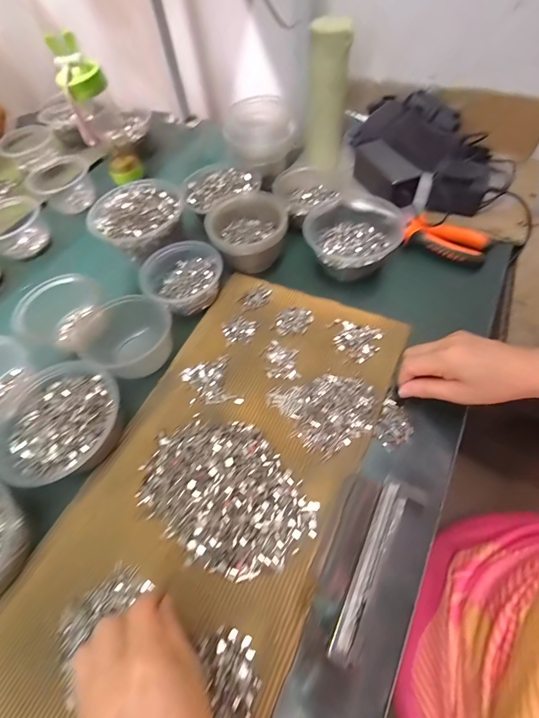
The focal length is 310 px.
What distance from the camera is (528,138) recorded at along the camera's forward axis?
0.52 meters

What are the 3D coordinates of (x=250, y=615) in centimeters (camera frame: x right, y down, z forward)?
(-1.6, 22.1, 26.9)

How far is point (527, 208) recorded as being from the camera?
0.48m

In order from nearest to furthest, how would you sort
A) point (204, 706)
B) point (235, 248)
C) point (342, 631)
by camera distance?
point (204, 706) → point (342, 631) → point (235, 248)

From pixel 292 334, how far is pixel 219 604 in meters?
0.30

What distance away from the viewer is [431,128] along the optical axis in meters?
0.53

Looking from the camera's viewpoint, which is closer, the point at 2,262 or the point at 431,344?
the point at 431,344

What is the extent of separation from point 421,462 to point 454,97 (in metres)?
0.61

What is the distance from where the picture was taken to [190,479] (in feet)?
1.04

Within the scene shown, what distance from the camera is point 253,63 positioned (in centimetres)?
66.6

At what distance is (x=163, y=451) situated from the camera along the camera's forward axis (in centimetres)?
34.9

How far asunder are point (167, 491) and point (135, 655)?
126 mm

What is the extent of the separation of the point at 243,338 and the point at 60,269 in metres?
0.41

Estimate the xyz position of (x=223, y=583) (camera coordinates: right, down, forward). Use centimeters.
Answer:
(-4.2, 20.4, 28.3)

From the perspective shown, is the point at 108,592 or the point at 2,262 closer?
the point at 108,592

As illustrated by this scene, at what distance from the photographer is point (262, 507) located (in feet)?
1.01

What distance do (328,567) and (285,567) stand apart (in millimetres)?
39

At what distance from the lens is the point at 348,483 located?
32.0 cm

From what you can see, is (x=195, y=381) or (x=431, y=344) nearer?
(x=431, y=344)

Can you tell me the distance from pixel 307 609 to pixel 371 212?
1.750 ft

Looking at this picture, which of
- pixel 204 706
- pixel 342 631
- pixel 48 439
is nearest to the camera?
pixel 204 706

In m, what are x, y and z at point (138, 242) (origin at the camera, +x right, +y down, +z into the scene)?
(-0.188, -0.168, 0.449)

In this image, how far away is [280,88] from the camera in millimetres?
668
